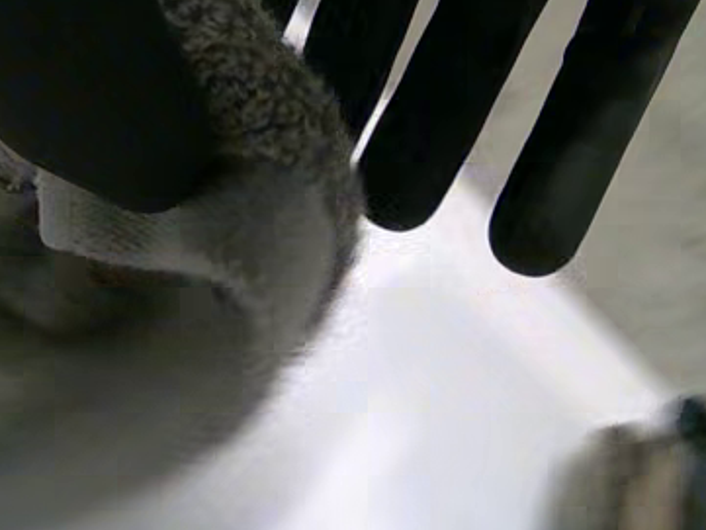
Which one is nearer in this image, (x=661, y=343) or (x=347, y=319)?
(x=347, y=319)

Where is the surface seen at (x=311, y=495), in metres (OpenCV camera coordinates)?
(-0.018, 0.098, 0.330)

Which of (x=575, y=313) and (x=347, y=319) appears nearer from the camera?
(x=347, y=319)

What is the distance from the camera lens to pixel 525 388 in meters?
0.522

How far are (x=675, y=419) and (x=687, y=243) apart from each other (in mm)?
266

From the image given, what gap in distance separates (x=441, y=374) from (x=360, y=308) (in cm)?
6.3

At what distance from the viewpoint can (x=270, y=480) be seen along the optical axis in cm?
31.9

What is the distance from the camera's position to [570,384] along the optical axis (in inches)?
22.54

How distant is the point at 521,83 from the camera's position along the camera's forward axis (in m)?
0.684

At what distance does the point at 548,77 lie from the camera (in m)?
0.674

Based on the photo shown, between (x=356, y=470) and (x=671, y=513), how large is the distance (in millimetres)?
142

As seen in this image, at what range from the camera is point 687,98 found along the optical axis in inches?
25.00

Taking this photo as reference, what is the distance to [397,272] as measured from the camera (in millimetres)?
509

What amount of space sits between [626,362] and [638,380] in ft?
0.062

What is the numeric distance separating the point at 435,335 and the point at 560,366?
14.4cm

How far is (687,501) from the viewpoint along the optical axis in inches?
14.20

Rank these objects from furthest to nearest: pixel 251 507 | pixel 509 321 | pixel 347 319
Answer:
pixel 509 321 → pixel 347 319 → pixel 251 507

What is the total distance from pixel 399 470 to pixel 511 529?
7.5 centimetres

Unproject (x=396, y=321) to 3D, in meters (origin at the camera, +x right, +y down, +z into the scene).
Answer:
(0.025, 0.034, 0.467)

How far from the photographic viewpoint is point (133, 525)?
0.869 ft

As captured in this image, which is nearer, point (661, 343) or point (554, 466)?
point (554, 466)

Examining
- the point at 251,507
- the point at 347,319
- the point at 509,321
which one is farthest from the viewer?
the point at 509,321

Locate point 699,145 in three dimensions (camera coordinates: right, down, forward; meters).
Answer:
(0.280, -0.097, 0.642)
